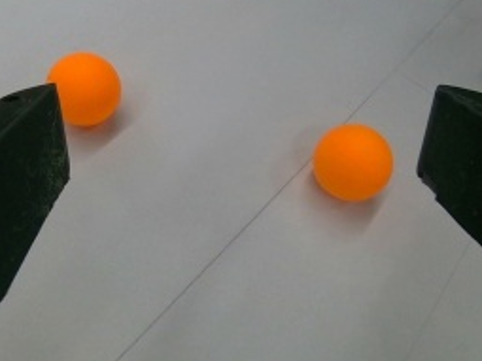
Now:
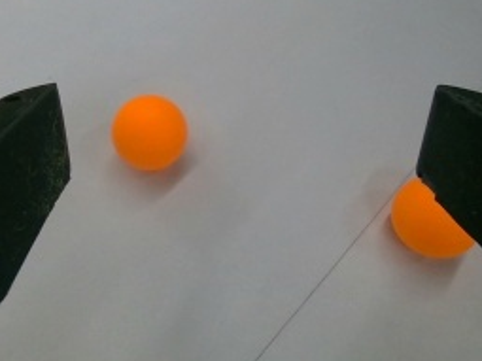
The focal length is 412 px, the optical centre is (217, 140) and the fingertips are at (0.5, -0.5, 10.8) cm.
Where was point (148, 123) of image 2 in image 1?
[82, 81]
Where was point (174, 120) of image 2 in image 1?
[108, 78]
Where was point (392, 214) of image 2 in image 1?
[314, 165]
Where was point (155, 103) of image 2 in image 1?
[90, 60]
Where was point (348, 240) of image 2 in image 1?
[273, 190]
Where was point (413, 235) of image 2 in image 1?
[334, 183]
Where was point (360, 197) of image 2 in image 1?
[286, 152]
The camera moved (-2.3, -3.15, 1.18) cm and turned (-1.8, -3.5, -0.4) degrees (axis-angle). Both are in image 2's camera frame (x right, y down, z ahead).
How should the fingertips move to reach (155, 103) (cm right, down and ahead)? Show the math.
In image 1: (90, 60)
Lens distortion: small
With the camera's turn undone = (90, 60) rotated by (1.8, 3.5, 0.4) degrees = (117, 47)
Shift in y = 47 - 103 = -56 px
Pixels from centre = 47 - 140 = -93 px
Depth = (focal length × move down - pixels from centre × move ahead) / shift = (412 × (-3.15) - (-93) × 1.18) / (-56) = (-1297.8 - (-109.74)) / (-56) = -1188.06 / (-56) = 21.2 cm
Right of the camera = (x - centre x) × depth / focal length = (155 - 217) × 21.2 / 412 = -3.2 cm
Down from the camera = (y - centre y) × depth / focal length = (103 - 140) × 21.2 / 412 = -1.9 cm
Offset = (right, down, depth) - fingertips = (-3.2, -1.9, 21.2) - (0.5, -0.5, 10.8) = (-3.7, -1.4, 10.4) cm
Is that point where the fingertips would close? no
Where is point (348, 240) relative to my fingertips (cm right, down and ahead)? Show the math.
In image 1: (273, 190)
Lens distortion: small
With the camera's turn undone = (273, 190) rotated by (1.8, 3.5, 0.4) degrees = (298, 178)
Shift in y = 178 - 240 = -62 px
Pixels from centre = 178 - 140 = 38 px
Depth = (focal length × move down - pixels from centre × move ahead) / shift = (412 × (-3.15) - 38 × 1.18) / (-62) = (-1297.8 - 44.84) / (-62) = -1342.64 / (-62) = 21.7 cm
Right of the camera = (x - centre x) × depth / focal length = (348 - 217) × 21.7 / 412 = 6.9 cm
Down from the camera = (y - centre y) × depth / focal length = (240 - 140) × 21.7 / 412 = 5.3 cm
Offset = (right, down, depth) - fingertips = (6.9, 5.3, 21.7) - (0.5, -0.5, 10.8) = (6.4, 5.8, 10.9) cm
Is that point where the fingertips would close? no
